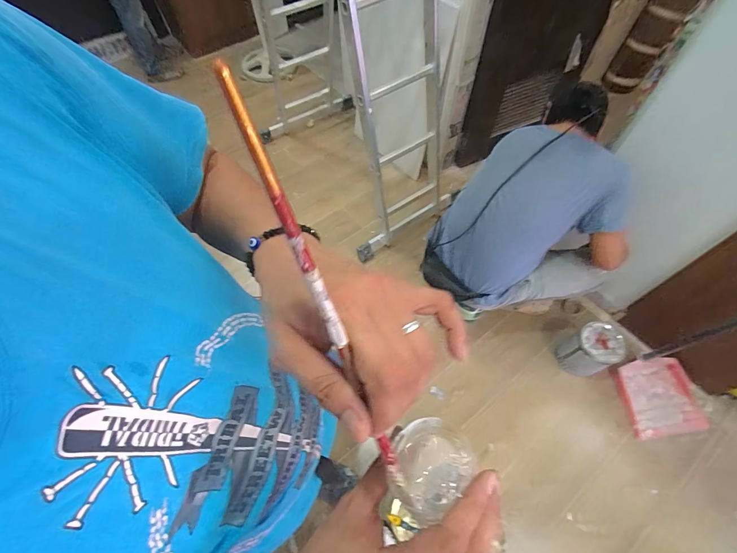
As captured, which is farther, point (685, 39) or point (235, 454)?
point (685, 39)

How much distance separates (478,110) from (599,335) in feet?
4.188

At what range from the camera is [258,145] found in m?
0.127

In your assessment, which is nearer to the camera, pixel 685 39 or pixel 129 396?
pixel 129 396

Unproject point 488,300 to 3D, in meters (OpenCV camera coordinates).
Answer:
(0.423, 0.085, 1.220)

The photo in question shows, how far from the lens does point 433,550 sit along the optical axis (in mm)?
204

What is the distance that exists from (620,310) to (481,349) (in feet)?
2.005

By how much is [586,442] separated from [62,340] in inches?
63.63

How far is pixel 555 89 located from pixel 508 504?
1897 mm

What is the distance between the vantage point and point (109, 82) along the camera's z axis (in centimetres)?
25.9

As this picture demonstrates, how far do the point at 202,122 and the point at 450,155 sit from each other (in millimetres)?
1834

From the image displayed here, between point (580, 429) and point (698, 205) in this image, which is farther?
point (580, 429)

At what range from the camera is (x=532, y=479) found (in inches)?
49.59

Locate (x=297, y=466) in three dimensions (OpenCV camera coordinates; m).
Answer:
(-0.071, 0.190, 0.346)

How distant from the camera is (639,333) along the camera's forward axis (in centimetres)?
144.0

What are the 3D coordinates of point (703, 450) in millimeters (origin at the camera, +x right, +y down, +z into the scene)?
(1232, 640, 1272)

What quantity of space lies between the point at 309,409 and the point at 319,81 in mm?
2658

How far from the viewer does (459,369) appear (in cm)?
150.1

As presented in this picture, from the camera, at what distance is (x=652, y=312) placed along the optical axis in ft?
4.530

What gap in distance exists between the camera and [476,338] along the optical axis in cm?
152.2

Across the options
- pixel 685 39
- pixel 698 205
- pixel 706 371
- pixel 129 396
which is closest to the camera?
pixel 129 396

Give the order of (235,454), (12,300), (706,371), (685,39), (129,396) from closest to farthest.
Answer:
(12,300)
(129,396)
(235,454)
(685,39)
(706,371)

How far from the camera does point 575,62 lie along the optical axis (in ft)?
5.398
